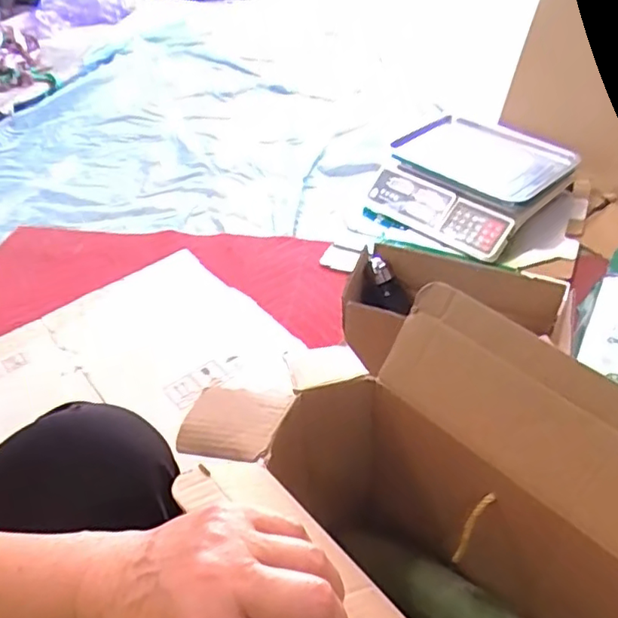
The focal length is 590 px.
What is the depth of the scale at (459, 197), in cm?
126.9
